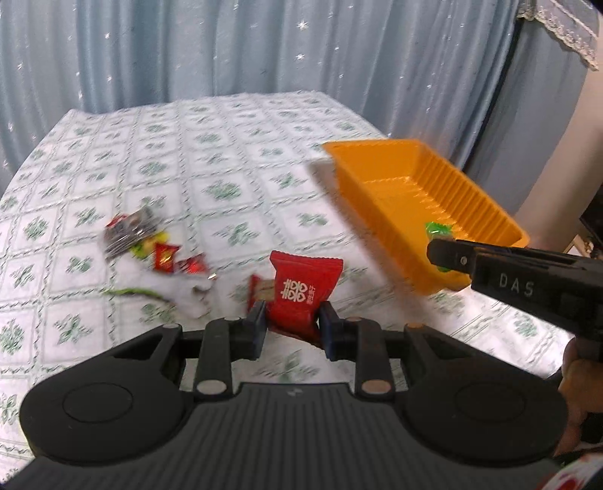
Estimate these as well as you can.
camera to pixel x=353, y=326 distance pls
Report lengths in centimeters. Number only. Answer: 10.1
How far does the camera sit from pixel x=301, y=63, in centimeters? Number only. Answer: 72.2
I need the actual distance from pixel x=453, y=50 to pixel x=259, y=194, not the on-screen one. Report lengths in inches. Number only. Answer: 46.1
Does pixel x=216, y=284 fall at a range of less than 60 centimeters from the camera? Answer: Yes.
